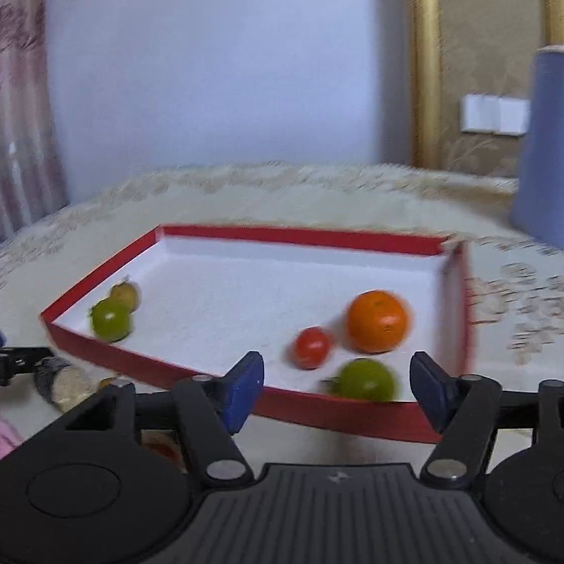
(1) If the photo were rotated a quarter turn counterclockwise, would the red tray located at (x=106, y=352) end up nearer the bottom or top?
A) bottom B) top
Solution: A
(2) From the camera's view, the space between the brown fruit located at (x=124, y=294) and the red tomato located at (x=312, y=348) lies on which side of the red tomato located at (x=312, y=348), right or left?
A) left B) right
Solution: A
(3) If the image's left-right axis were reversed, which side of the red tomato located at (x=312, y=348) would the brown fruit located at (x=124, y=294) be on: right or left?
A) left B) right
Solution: B
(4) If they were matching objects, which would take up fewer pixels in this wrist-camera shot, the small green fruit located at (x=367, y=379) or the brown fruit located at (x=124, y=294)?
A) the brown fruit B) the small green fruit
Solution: A
